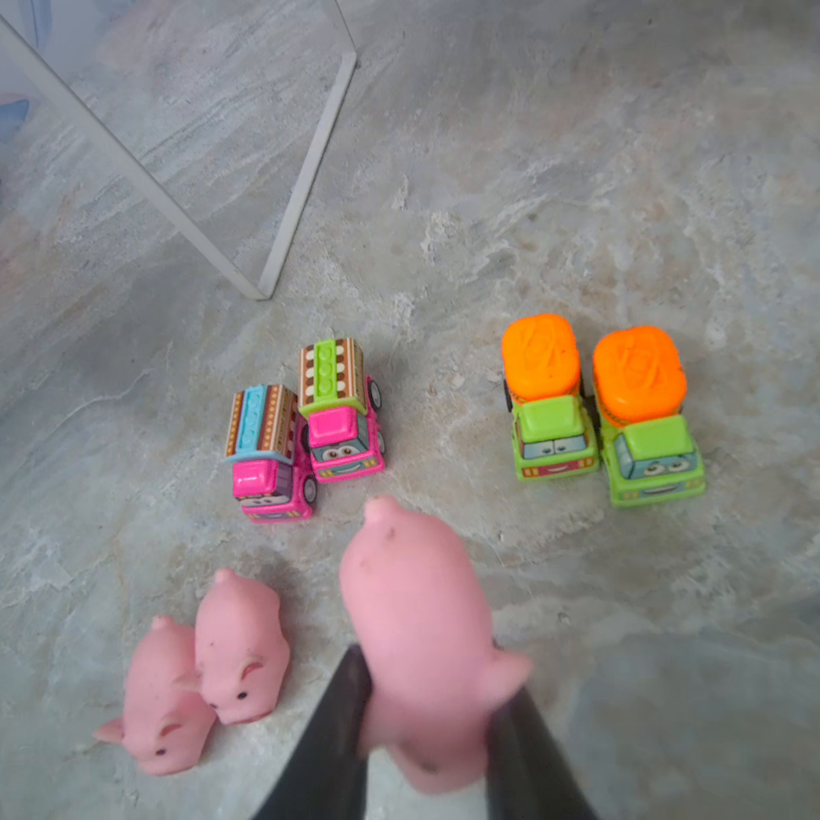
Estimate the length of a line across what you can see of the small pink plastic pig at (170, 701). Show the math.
Physical size ≈ 3.6 cm
Edge pixels: (126, 679), (214, 723)
Apparent size = √((214 - 126)² + (723 - 679)²) = 98 px
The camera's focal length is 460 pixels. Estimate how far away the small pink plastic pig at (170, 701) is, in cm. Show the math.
Distance = focal length · physical size / apparent size = 460 · 3.6 / 98 = 16.9 cm
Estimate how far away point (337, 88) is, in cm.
32.6
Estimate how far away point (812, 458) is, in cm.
15.2
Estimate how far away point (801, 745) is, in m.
0.126
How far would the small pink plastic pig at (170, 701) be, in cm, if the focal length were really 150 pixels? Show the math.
Distance = focal length · physical size / apparent size = 150 · 3.6 / 98 = 5.5 cm
